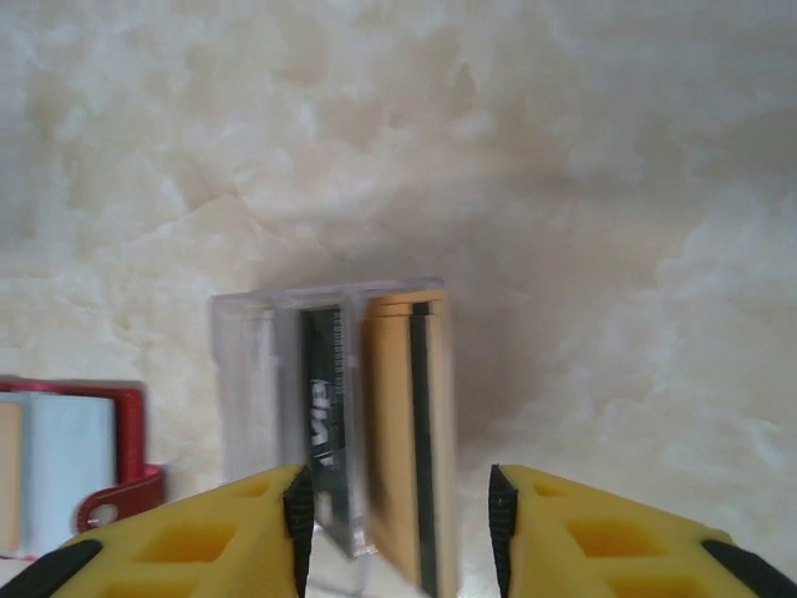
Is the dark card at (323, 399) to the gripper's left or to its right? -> left
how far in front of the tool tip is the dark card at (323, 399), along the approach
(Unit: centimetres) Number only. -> 7.7
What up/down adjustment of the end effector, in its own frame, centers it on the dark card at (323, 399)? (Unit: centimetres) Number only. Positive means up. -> -3.6
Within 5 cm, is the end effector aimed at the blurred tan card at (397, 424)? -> Yes.
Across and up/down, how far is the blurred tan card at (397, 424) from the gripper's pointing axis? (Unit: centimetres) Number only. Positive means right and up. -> [-0.1, -3.0]
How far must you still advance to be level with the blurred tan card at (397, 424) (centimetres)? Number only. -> 5.6
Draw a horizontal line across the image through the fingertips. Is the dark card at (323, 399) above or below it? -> Above.
